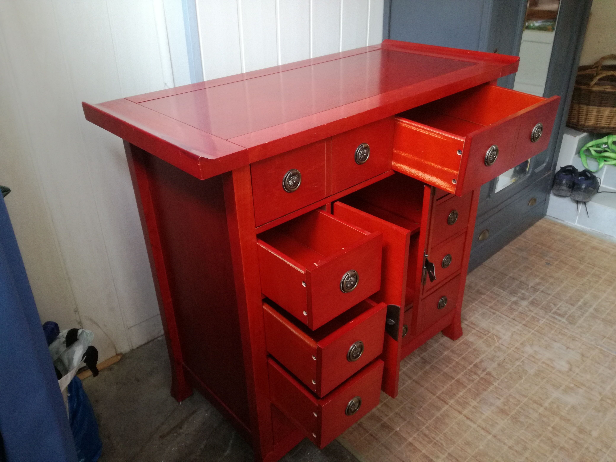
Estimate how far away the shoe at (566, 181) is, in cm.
266.0
